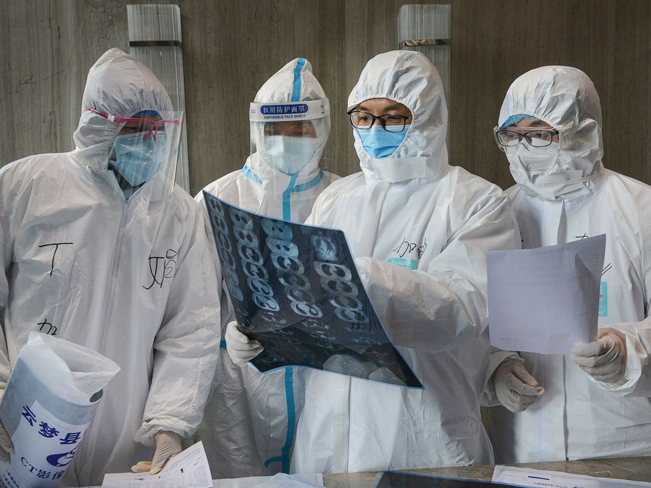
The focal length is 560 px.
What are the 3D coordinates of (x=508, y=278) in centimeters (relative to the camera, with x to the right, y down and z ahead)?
(35, 7, 108)

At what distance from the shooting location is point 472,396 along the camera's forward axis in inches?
58.2

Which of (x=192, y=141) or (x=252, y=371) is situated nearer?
(x=252, y=371)

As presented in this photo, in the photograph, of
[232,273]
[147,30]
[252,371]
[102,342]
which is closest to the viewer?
[232,273]

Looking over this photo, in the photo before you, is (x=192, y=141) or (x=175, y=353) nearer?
(x=175, y=353)

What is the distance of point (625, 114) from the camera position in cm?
248

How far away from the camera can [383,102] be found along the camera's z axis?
5.10ft

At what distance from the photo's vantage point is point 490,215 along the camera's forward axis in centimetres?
139

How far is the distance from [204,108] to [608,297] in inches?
66.1

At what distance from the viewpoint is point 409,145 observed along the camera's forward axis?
1512mm

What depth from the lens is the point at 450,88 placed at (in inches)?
96.5

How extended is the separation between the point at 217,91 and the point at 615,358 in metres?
1.79

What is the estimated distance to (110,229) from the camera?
1402 mm

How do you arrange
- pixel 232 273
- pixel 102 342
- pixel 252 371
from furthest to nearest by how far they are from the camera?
1. pixel 252 371
2. pixel 102 342
3. pixel 232 273

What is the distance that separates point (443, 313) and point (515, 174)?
25.5 inches

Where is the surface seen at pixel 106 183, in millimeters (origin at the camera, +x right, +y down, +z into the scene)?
(-565, -155, 1432)

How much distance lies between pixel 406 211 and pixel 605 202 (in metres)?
0.55

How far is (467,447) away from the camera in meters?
1.42

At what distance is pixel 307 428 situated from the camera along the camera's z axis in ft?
5.08

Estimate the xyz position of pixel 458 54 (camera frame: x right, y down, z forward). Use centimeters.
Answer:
(58, -82, 243)

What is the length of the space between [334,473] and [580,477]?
536 millimetres

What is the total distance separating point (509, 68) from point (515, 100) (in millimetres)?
906

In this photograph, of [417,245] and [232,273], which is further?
[417,245]
